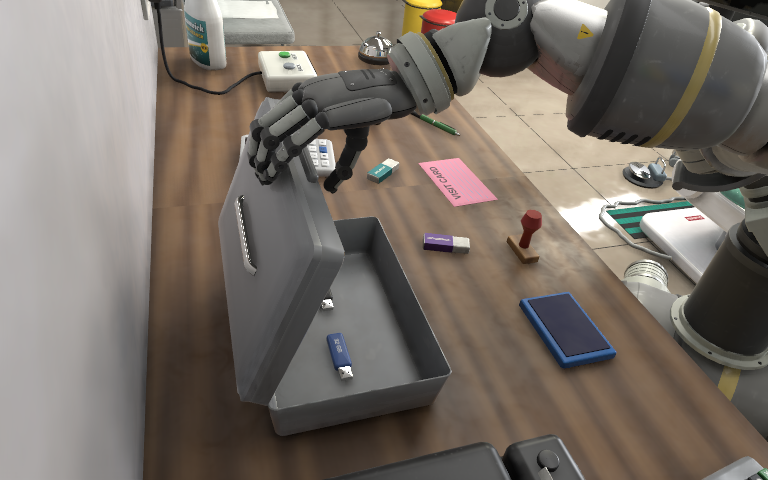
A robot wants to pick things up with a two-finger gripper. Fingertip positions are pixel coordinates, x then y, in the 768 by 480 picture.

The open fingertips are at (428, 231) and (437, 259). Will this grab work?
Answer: Yes

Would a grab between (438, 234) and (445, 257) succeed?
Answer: Yes

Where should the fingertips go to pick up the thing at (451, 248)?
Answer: [[453, 232], [456, 262]]

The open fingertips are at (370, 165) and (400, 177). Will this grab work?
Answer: Yes

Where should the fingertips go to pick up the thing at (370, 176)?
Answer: [[364, 181], [403, 166]]

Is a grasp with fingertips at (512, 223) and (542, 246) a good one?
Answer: Yes

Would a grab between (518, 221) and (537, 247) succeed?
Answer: Yes

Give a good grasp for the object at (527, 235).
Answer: [[506, 235], [547, 232]]

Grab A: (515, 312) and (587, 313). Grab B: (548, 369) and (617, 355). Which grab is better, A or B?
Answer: A

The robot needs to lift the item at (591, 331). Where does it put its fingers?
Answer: [[530, 336], [597, 324]]

